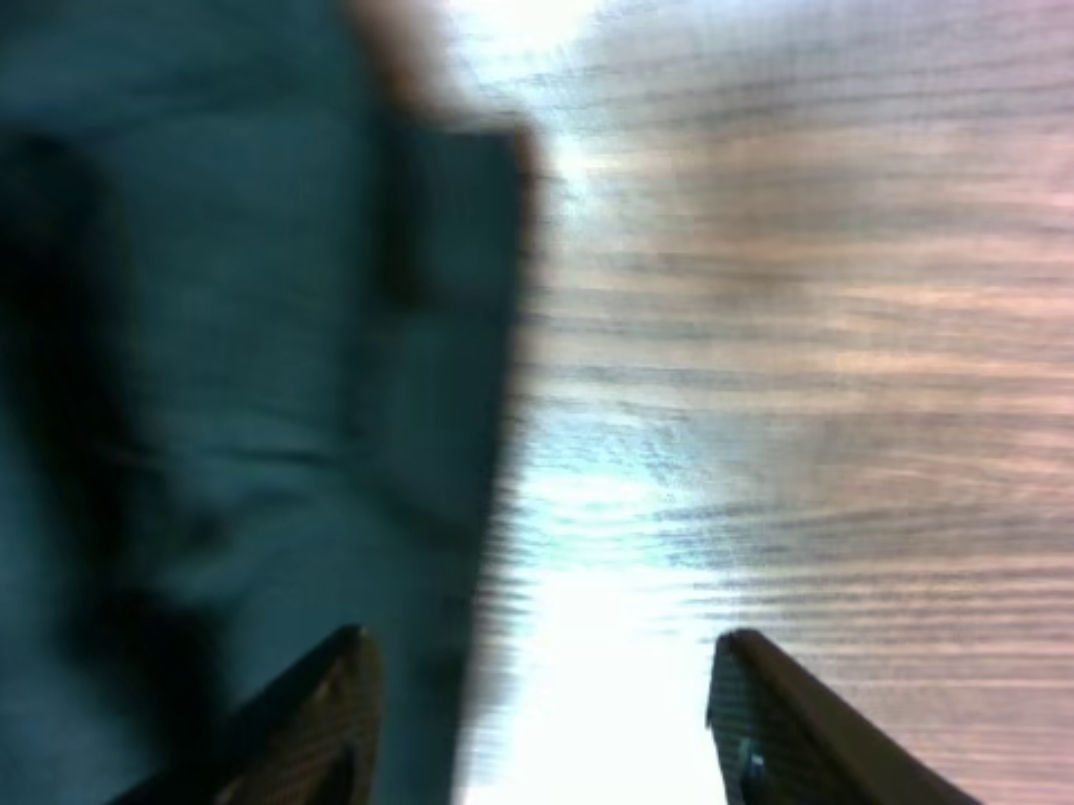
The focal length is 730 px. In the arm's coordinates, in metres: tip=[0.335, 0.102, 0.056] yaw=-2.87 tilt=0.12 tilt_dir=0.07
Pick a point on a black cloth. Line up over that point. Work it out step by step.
Black cloth: pixel (175, 258)
Spot straight below the gripper: (582, 445)
Offset right in the picture ≈ -0.086 m
Offset up in the picture ≈ 0.037 m
Picture right, in the arm's axes = (cos(yaw), sin(yaw)) = (cos(-2.87), sin(-2.87)) = (-0.963, -0.268)
Picture up, in the arm's axes = (-sin(yaw), cos(yaw)) = (0.268, -0.963)
Move = offset right × picture right + offset up × picture up = -0.086 × (-0.963, -0.268) + 0.037 × (0.268, -0.963) = (0.093, -0.013) m
Goal = tip + move = (0.335, 0.102) + (0.093, -0.013) = (0.428, 0.089) m
Length of the move = √(0.093² + (-0.013)²) = 0.094 m
Lined up before the move (within 0.02 m)? 0.094 ≥ 0.02, so no
